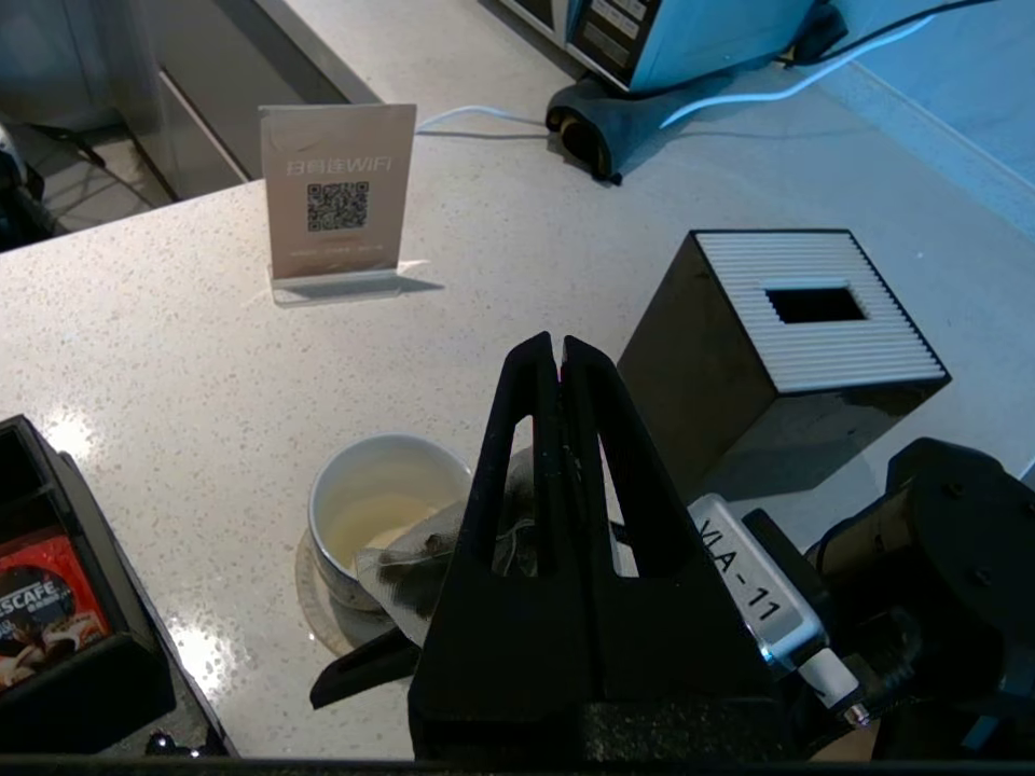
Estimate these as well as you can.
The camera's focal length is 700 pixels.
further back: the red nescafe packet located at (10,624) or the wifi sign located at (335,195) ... the wifi sign
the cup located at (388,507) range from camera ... 42 centimeters
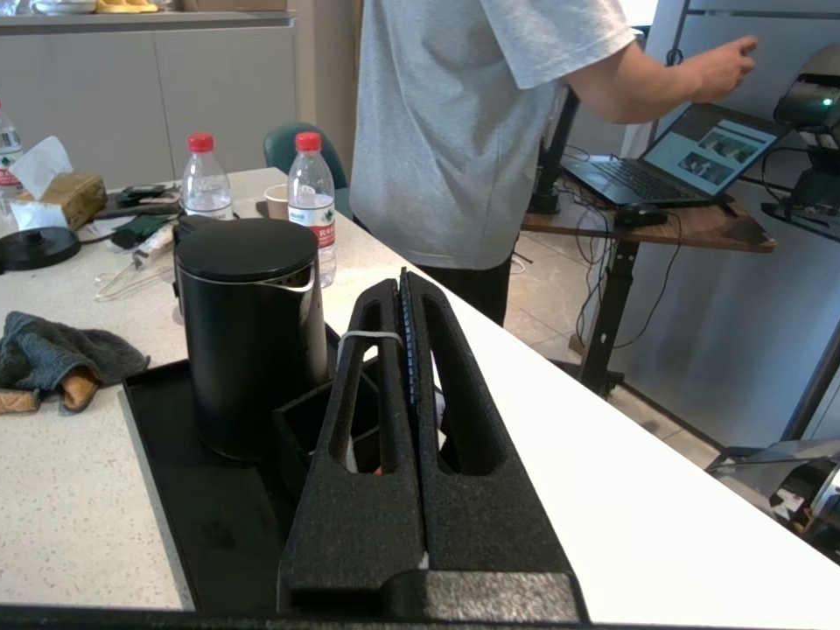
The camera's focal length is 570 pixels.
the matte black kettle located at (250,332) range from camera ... 45 centimeters
